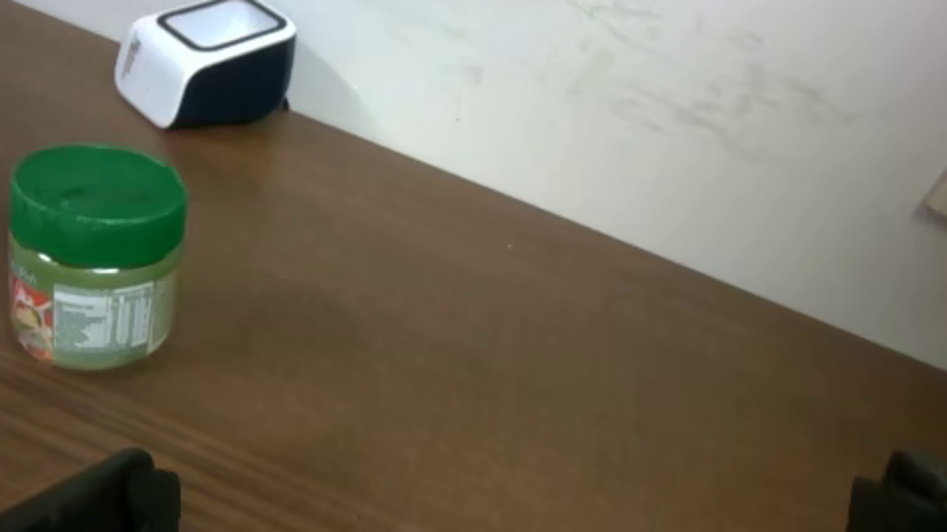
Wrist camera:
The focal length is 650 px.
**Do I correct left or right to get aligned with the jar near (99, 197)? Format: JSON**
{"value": "left"}

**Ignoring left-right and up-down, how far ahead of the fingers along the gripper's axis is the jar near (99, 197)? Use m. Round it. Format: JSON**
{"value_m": 0.18}

